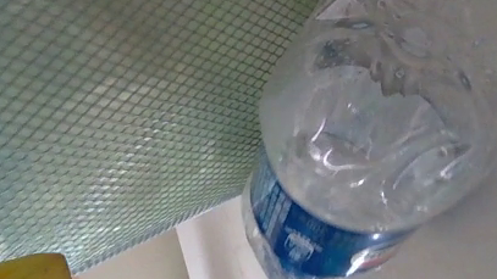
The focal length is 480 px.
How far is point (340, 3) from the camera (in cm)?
12.1
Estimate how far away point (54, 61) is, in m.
0.124
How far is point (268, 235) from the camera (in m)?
0.156
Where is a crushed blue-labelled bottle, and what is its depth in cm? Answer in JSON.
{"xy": [385, 101], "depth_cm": 9.8}
